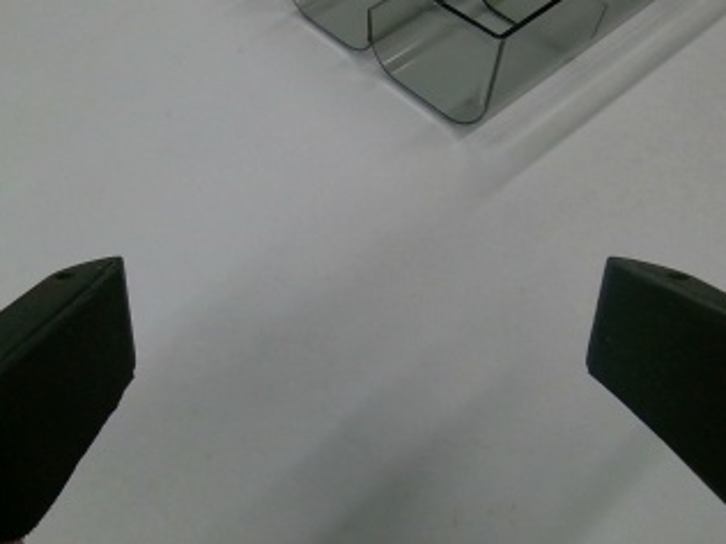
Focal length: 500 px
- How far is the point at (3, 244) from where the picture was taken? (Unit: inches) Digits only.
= 7.0
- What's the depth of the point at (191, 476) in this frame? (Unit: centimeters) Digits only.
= 13.7
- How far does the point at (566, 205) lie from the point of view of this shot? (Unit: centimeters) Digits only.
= 17.7
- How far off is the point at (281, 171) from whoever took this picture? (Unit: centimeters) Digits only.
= 18.8
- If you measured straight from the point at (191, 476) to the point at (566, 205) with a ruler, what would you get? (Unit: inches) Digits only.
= 5.8
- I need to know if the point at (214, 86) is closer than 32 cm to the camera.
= Yes.
